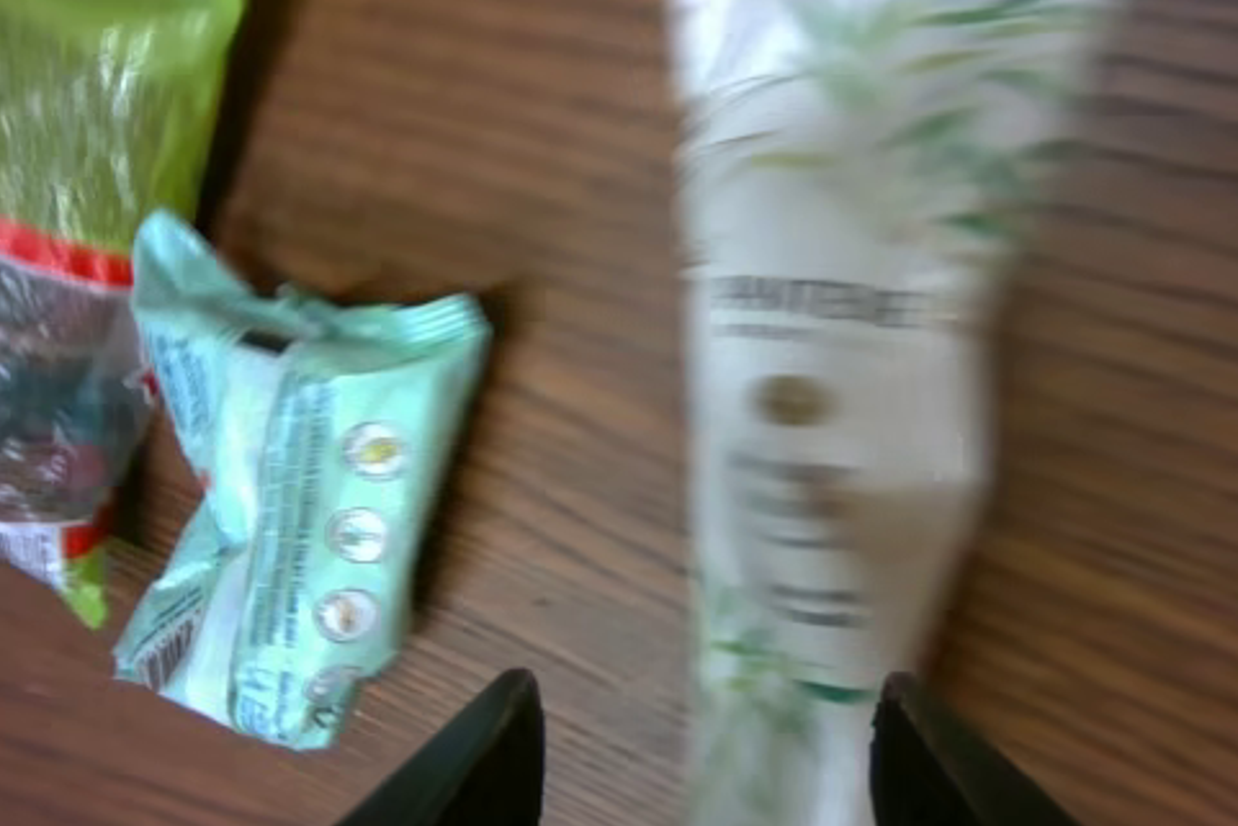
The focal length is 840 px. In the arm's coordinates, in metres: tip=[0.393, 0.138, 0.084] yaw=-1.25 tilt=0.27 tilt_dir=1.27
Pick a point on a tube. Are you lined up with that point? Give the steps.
Tube: pixel (878, 68)
Spot straight below the gripper: (790, 477)
Gap right in the image ≈ 0.014 m
Gap up in the image ≈ 0.079 m
Image right, in the arm's axes = (cos(yaw), sin(yaw)) = (cos(-1.25), sin(-1.25)) = (0.315, -0.949)
Image up, in the arm's axes = (-sin(yaw), cos(yaw)) = (0.949, 0.315)
Move = gap right × image right + gap up × image up = 0.014 × (0.315, -0.949) + 0.079 × (0.949, 0.315) = (0.079, 0.012) m
Target = tip + move = (0.393, 0.138) + (0.079, 0.012) = (0.472, 0.150) m
Length of the move = √(0.079² + 0.012²) = 0.080 m
Lined up (within 0.02 m)? 0.080 ≥ 0.02, so no
